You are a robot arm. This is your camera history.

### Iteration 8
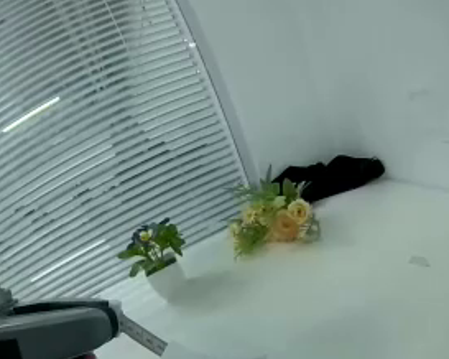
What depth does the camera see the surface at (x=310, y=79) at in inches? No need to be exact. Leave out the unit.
29
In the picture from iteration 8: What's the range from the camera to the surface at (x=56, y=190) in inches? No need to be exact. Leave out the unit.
22
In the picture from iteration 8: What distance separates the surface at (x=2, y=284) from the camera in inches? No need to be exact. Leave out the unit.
19

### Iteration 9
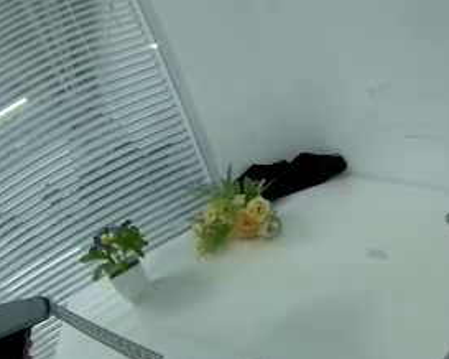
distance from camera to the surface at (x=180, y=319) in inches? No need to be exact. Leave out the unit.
13
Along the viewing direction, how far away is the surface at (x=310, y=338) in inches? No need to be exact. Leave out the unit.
9
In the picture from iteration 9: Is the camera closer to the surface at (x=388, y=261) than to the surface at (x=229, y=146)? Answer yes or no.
Yes
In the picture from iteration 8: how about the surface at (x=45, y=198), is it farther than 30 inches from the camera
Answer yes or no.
No
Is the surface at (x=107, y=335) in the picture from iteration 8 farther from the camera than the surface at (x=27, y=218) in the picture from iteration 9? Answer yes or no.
No
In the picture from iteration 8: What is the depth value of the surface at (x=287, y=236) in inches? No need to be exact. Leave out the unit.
18
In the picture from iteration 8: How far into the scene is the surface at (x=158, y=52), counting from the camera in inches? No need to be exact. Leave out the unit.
26
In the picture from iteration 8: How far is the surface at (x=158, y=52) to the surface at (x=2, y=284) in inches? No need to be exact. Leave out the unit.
29
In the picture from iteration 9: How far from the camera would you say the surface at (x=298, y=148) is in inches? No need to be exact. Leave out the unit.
32
